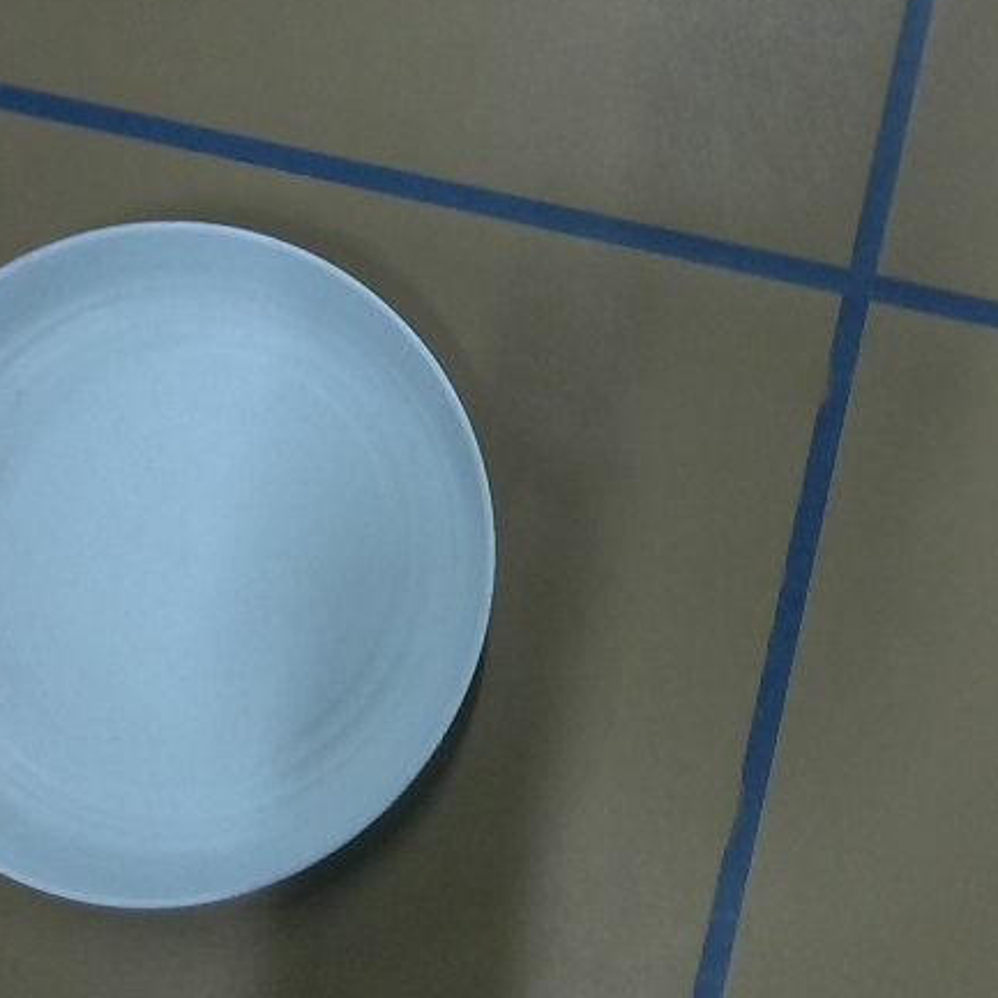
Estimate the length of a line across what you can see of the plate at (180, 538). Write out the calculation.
Physical size ~ 23.3 cm
Edges: (180, 224), (180, 904)
Apparent size = 904 - 224 = 680 px
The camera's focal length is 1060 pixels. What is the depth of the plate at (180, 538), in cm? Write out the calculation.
Depth = focal length * physical size / apparent size = 1060 * 23.3 / 680 = 36.3 cm
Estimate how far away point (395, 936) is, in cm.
37.6
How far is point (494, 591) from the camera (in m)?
0.387
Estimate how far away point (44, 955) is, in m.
0.376
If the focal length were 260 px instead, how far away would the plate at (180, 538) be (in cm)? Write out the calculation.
Depth = focal length * physical size / apparent size = 260 * 23.3 / 680 = 8.9 cm
